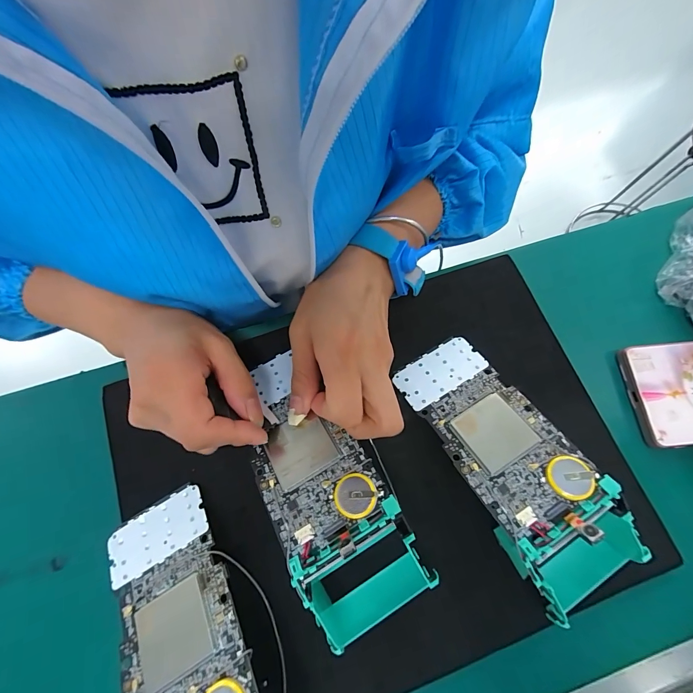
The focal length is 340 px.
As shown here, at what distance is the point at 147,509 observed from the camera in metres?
0.224

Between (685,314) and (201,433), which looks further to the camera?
(685,314)

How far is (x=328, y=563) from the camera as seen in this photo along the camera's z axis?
0.185 m

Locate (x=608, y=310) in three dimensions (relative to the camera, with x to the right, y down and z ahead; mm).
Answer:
(238, -33, 305)

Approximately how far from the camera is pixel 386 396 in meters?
0.197

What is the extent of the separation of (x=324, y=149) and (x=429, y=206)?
0.156 metres

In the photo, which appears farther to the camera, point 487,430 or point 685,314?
point 685,314

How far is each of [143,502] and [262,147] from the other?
235mm

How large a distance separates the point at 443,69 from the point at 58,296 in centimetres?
29.1

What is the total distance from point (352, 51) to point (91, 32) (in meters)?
0.104

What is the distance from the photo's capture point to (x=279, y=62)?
0.151 meters

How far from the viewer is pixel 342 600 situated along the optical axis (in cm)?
21.2

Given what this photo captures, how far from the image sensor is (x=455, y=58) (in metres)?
0.174

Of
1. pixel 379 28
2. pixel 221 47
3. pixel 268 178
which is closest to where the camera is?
pixel 379 28

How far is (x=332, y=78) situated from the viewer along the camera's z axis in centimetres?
13.1

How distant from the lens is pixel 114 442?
0.789 feet

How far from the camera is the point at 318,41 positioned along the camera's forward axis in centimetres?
13.0

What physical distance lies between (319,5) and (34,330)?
315mm

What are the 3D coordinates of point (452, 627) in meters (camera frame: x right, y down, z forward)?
(0.068, 0.180, 0.215)

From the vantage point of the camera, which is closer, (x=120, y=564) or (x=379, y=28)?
(x=379, y=28)

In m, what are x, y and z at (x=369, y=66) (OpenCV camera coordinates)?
(0.008, -0.104, 0.125)

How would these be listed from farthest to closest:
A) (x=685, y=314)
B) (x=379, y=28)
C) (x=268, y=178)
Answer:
(x=685, y=314)
(x=268, y=178)
(x=379, y=28)
